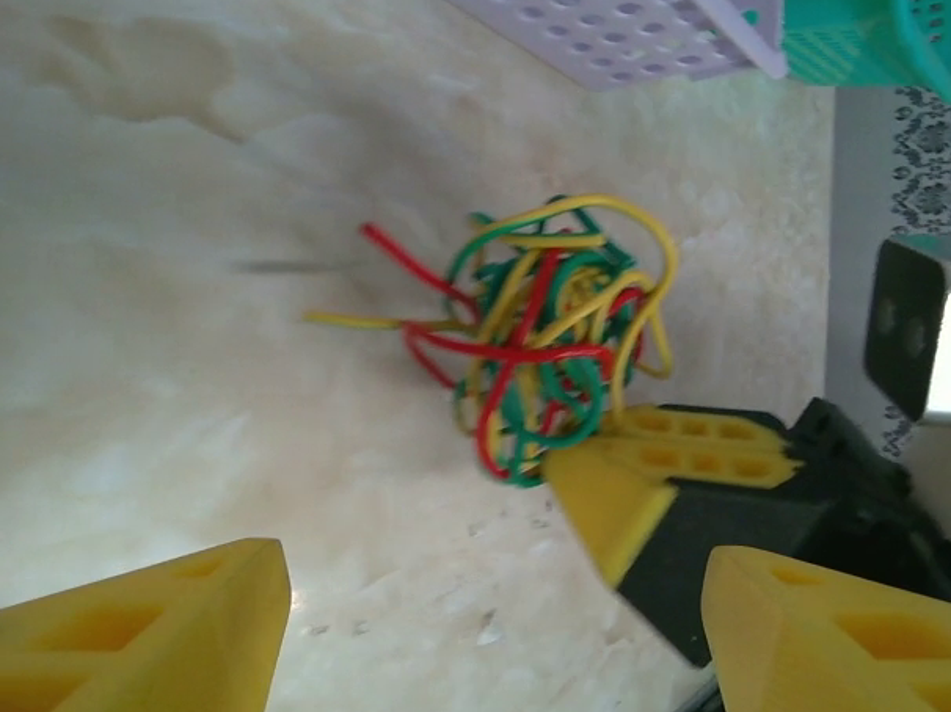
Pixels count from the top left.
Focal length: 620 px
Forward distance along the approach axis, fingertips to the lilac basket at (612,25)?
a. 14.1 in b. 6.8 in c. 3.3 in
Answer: b
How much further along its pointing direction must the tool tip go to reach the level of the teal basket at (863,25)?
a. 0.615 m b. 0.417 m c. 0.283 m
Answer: c
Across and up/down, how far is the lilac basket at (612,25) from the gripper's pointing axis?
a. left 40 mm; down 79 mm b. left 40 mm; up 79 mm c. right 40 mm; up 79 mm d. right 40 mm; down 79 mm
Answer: c
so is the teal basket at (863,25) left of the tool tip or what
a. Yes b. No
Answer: b
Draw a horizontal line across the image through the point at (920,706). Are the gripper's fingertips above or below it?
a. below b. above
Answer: b
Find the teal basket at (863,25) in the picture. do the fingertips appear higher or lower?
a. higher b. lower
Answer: b
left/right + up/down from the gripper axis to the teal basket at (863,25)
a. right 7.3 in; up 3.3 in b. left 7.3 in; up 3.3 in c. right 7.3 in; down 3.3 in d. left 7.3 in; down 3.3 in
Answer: a
